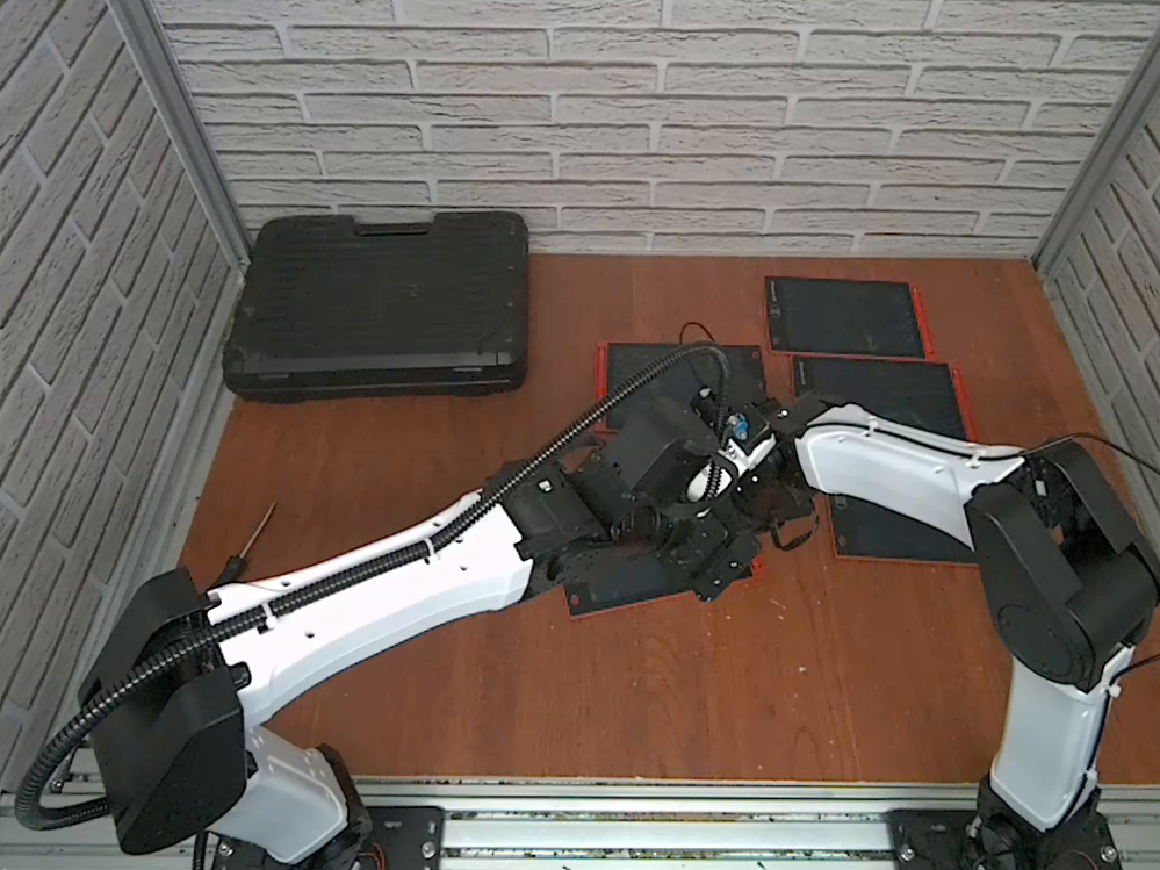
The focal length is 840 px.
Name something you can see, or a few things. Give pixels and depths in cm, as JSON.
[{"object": "red tablet", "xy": [848, 316], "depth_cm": 116.1}, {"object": "red tablet", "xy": [693, 401], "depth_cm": 81.8}, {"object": "black plastic tool case", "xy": [326, 306], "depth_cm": 106.9}]
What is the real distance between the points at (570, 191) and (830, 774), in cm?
78.0
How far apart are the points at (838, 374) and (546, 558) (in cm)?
66.7
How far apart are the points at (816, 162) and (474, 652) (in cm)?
76.3
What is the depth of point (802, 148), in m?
1.129
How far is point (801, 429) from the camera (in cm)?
68.7
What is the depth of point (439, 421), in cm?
105.2
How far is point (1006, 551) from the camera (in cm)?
50.3
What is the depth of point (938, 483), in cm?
56.4
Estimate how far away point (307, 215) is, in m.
1.206
